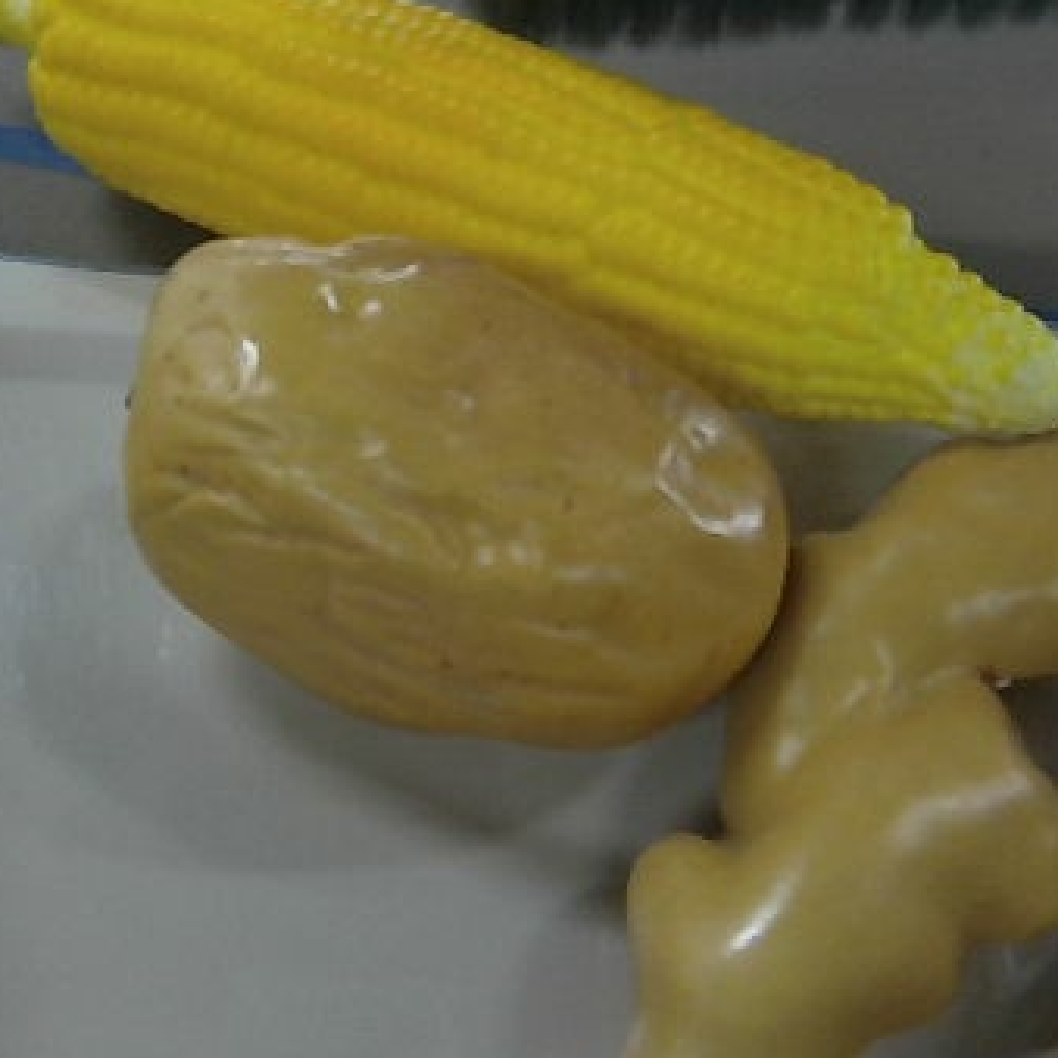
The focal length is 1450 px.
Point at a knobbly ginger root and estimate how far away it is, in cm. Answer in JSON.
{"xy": [897, 834], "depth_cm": 17.7}
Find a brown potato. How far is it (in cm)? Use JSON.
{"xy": [426, 488], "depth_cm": 17.4}
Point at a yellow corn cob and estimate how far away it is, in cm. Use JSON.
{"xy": [238, 85], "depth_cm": 22.7}
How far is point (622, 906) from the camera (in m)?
0.200
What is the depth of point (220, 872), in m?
0.198
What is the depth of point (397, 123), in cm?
21.9
